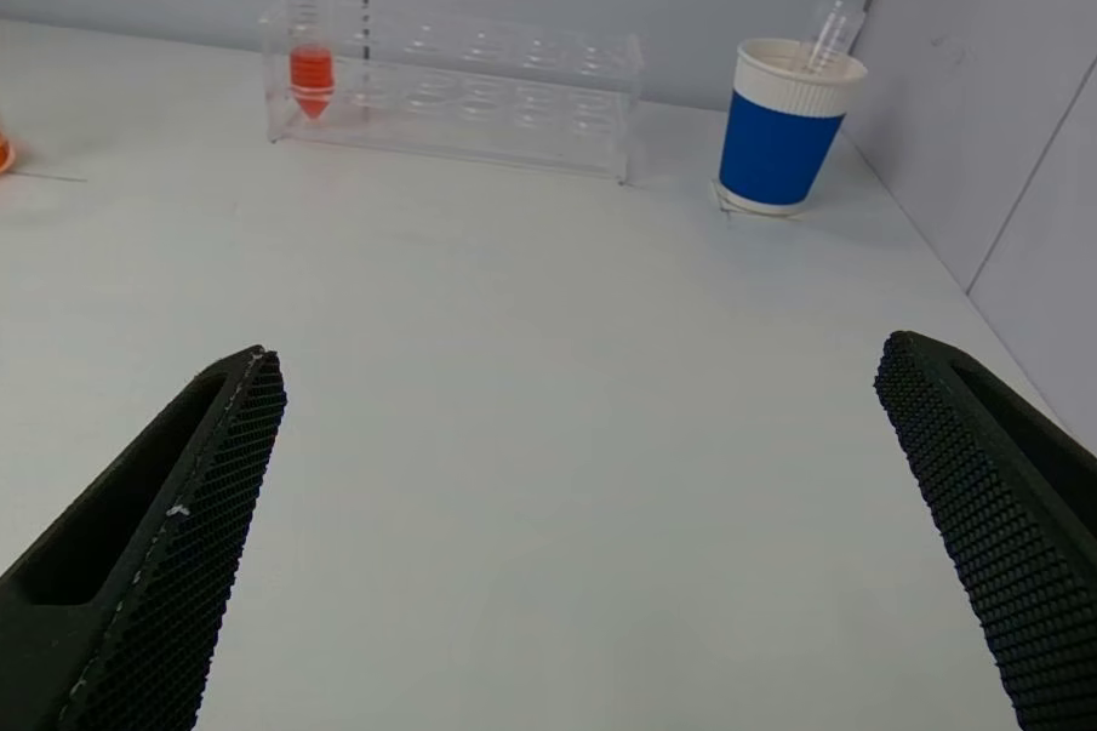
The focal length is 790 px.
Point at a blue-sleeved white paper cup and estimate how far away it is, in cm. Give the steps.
Location: (790, 103)
Edge pixels: (759, 212), (799, 72)
Apparent span = √((799 - 759)² + (212 - 72)²) = 146 px
Physical span ≈ 8.6 cm
Depth = focal length × physical span / apparent span = 790 × 8.6 / 146 = 46.5 cm
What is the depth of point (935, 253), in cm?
49.2
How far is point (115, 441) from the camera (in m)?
0.29
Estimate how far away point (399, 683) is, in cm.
22.8
